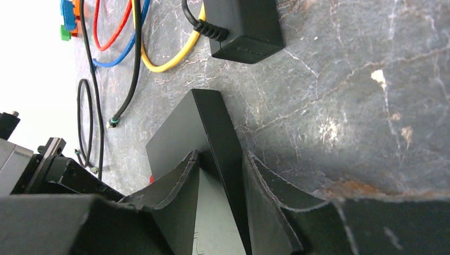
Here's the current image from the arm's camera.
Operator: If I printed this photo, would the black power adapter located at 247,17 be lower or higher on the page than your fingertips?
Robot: higher
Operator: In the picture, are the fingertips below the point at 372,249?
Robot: no
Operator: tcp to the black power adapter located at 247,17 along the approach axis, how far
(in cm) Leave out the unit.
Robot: 3.0
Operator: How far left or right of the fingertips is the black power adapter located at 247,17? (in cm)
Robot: right by 1.2
